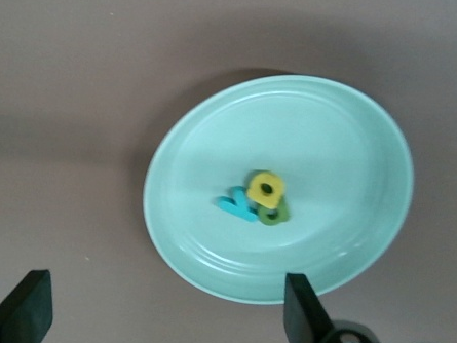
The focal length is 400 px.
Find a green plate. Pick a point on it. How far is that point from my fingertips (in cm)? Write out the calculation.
Where the fingertips would meet: pixel (171, 281), depth ≈ 16.4 cm
Green plate: pixel (329, 147), depth ≈ 29.9 cm
Ahead = object depth − fingertip depth = 29.9 − 16.4 = 13.5 cm
Right of the fingertips ≈ 11.0 cm
Down from the fingertips ≈ -5.2 cm
Total distance = √(ahead² + right² + down²) = √(13.5² + 11.0² + (-5.2)²) = 18.2 cm
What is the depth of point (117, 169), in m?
0.309
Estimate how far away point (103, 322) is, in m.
0.375
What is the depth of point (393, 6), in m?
0.264
